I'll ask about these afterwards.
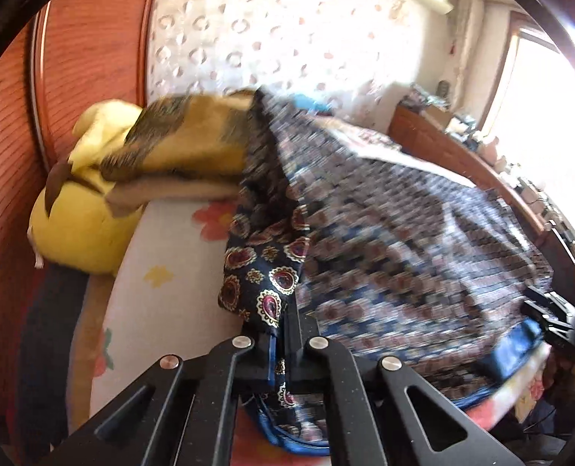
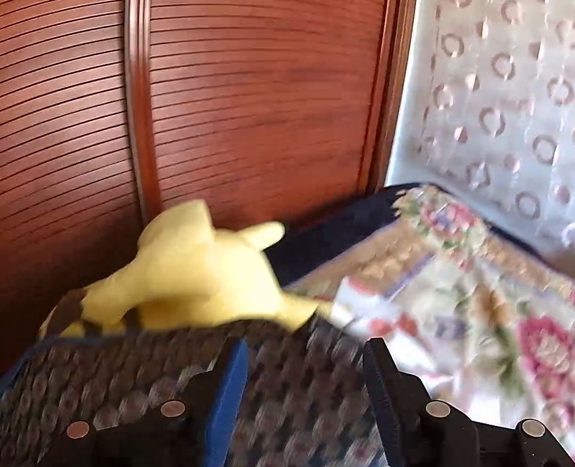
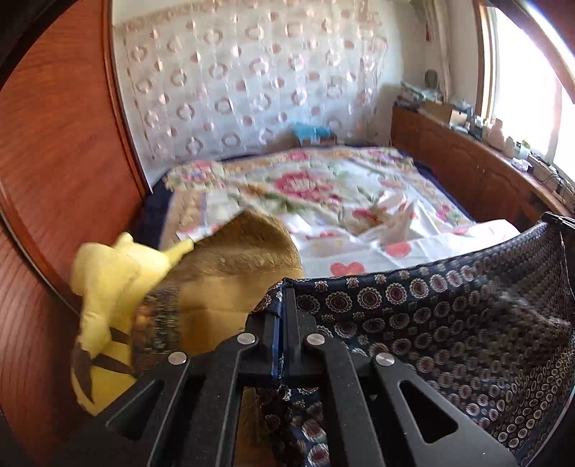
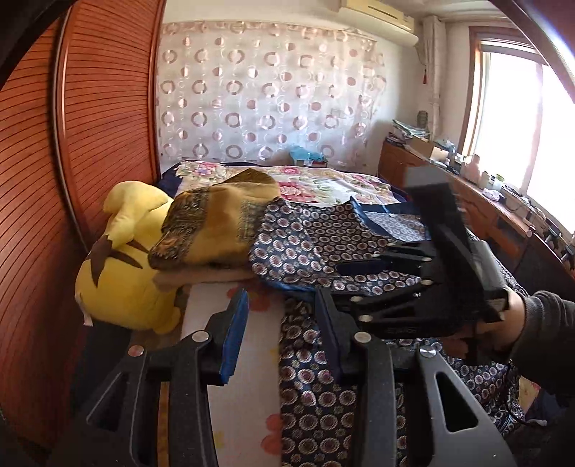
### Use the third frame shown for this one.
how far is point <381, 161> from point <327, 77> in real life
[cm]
92.9

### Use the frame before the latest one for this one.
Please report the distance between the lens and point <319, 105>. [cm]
152.2

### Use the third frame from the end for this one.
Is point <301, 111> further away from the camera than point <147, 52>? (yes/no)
Yes

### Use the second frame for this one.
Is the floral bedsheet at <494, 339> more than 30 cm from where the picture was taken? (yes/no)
Yes

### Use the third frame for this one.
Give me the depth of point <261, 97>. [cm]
142.0

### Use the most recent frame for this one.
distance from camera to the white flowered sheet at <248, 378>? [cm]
16.7

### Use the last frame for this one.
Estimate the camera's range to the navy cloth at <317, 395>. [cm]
15.4

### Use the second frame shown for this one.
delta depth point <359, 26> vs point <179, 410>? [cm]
75.2

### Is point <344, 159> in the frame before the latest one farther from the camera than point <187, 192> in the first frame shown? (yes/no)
Yes

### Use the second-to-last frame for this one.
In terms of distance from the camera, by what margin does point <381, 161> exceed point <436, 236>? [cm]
75.3

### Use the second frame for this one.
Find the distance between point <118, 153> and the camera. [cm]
59.9

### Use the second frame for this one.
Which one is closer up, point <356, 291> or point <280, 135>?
point <356, 291>

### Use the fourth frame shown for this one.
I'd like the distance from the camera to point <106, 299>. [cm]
29.3

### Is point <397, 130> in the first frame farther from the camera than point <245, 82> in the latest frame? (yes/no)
Yes

